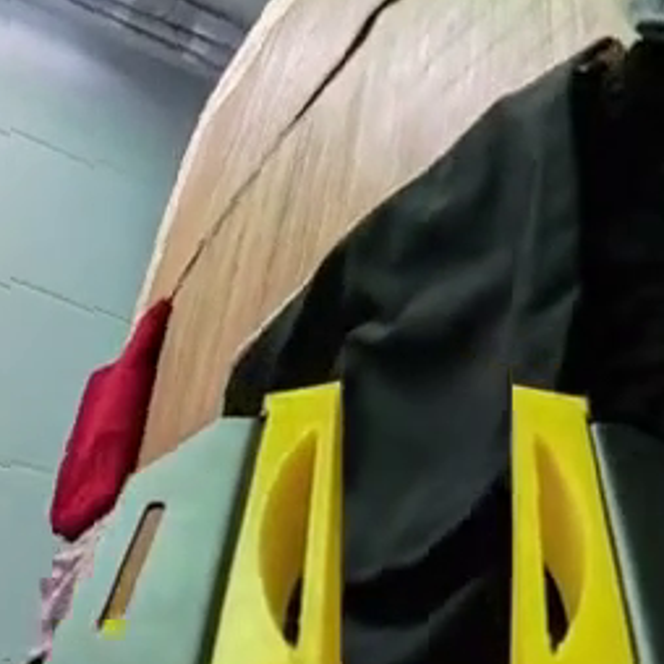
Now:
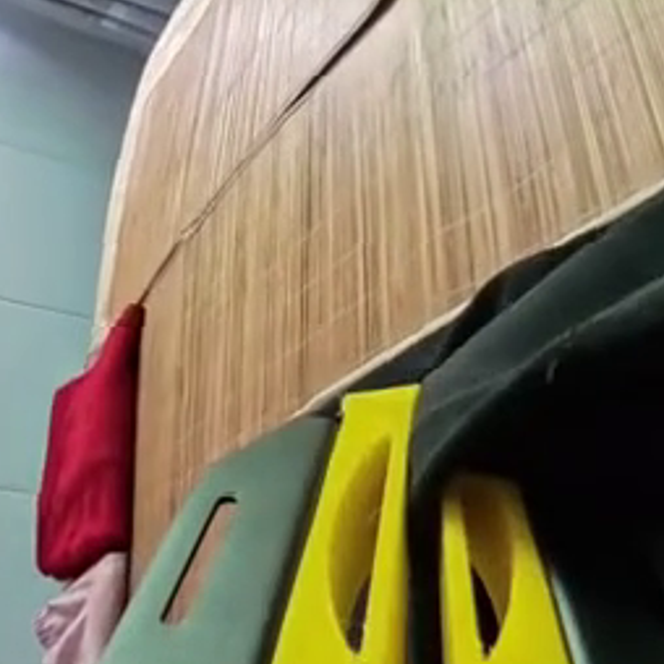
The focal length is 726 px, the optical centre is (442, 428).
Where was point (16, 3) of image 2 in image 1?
[107, 32]
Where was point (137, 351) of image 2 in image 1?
[159, 343]
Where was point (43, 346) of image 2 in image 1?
[94, 344]
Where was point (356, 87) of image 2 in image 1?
[332, 112]
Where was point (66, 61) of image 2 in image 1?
[148, 88]
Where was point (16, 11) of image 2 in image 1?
[106, 39]
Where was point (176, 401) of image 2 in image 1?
[177, 388]
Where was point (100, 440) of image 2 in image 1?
[115, 416]
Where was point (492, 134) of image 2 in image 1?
[397, 136]
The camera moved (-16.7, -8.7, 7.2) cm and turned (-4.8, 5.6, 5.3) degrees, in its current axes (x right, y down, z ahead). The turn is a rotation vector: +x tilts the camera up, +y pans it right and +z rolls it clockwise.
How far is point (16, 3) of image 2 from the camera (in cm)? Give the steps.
Match in image 1: (107, 32)
Lens distortion: too large to triangulate
Depth: about 208.3 cm
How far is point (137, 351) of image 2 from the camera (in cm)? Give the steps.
Match in image 1: (159, 343)
Lens distortion: too large to triangulate
Depth: about 117.5 cm
